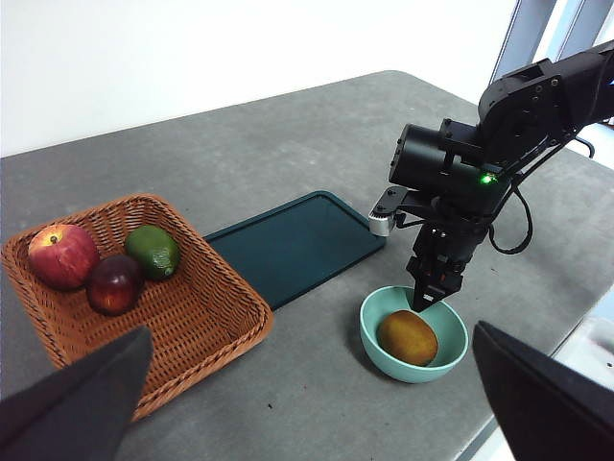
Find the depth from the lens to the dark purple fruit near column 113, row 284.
Approximately 47.6 centimeters.
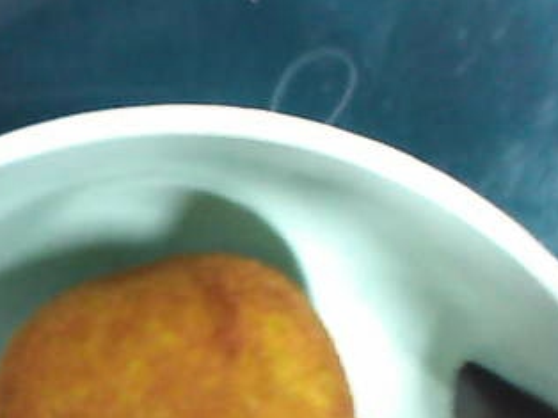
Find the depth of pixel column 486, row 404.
Approximately 11.3 centimeters.
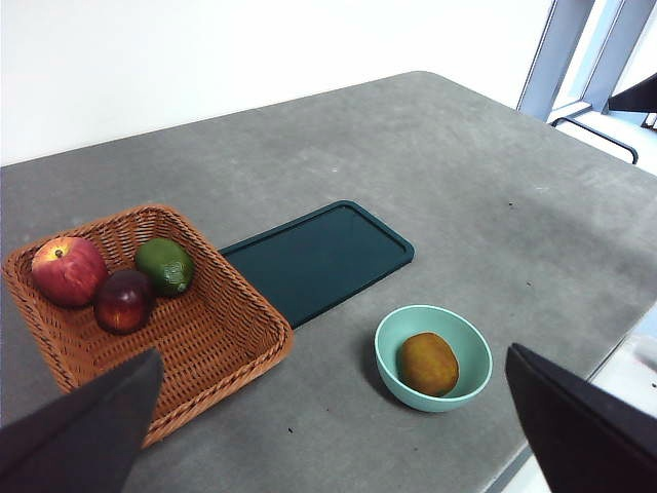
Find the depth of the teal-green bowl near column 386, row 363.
Approximately 50.7 centimeters.
